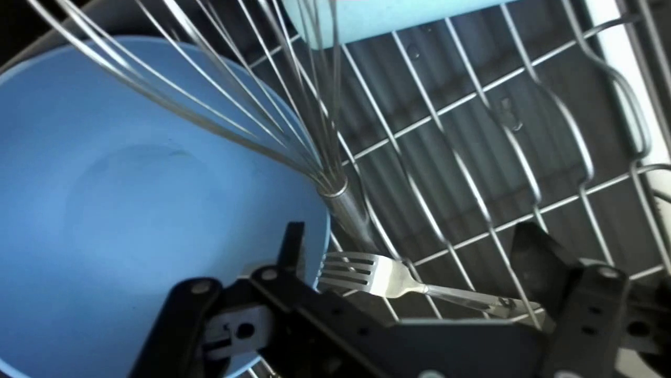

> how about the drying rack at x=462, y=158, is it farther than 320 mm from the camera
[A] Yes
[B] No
[B]
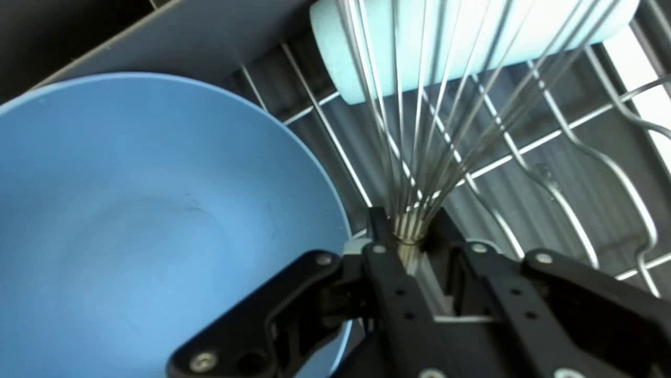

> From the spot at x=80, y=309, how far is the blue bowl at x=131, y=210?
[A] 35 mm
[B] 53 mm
[B]
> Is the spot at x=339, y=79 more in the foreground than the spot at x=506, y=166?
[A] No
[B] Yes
[B]
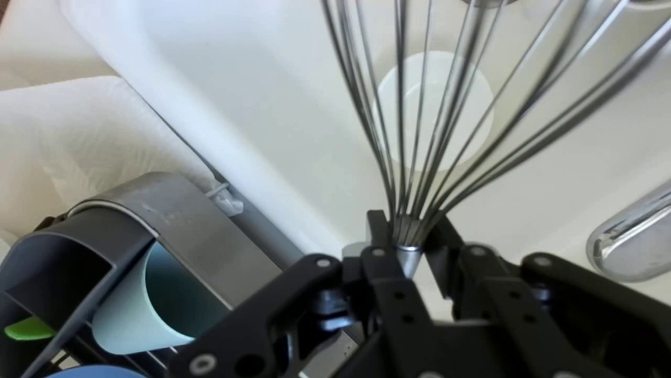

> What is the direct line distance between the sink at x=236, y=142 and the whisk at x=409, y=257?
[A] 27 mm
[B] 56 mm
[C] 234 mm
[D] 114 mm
[C]
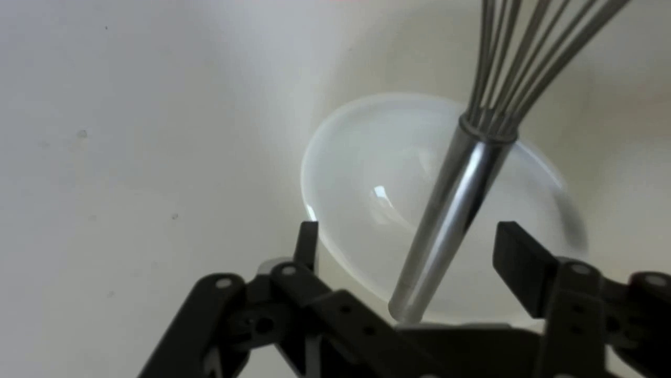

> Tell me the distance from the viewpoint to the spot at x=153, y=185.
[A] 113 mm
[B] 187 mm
[B]
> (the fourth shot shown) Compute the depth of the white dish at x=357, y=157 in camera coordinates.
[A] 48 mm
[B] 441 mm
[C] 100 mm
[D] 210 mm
[D]
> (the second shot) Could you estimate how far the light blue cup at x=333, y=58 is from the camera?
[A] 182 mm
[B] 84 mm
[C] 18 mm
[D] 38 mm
[A]
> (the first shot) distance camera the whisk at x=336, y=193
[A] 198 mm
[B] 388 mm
[A]
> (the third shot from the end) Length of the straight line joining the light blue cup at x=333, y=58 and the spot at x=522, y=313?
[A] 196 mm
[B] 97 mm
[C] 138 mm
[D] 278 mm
[C]
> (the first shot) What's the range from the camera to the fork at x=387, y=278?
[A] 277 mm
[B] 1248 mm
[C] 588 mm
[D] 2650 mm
[A]
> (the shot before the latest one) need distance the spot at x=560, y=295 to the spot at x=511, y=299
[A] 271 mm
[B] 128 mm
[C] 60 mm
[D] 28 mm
[D]
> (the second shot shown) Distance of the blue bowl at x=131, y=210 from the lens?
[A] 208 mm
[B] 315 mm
[A]
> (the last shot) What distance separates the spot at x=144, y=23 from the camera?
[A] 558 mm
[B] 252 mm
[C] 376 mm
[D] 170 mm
[D]
